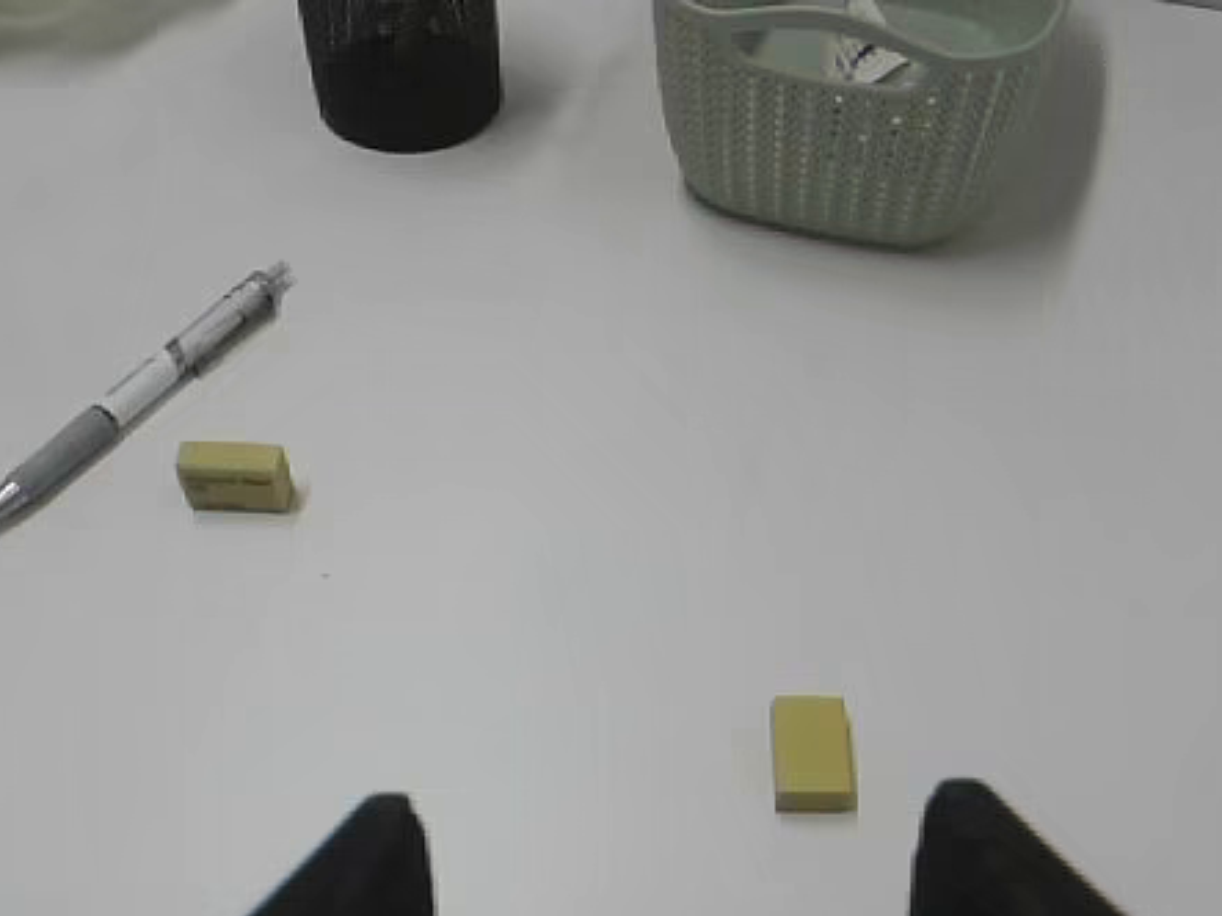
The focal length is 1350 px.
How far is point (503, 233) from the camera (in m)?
0.53
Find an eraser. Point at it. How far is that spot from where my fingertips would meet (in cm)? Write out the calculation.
Where the fingertips would meet: at (679, 894), depth ≈ 12.1 cm
Eraser: at (809, 757), depth ≈ 37.7 cm
Ahead = object depth − fingertip depth = 37.7 − 12.1 = 25.6 cm
Right of the fingertips ≈ 3.4 cm
Down from the fingertips ≈ 1.6 cm
Distance = √(ahead² + right² + down²) = √(25.6² + 3.4² + 1.6²) = 25.9 cm
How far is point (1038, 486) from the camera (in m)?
0.46
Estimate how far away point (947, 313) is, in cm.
50.8
